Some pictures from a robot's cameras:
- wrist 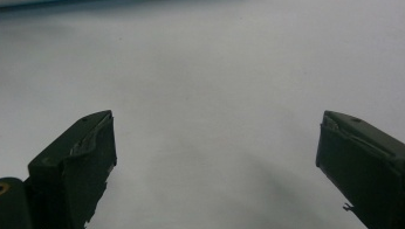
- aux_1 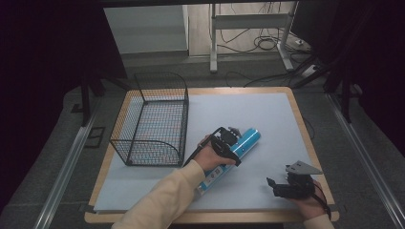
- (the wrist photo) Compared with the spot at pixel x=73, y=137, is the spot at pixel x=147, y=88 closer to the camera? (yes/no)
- No
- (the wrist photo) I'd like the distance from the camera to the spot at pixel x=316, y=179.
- 12.2 cm
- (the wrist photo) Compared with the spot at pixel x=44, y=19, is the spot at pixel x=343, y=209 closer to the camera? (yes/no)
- Yes
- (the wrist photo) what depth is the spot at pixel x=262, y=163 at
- 12.4 cm
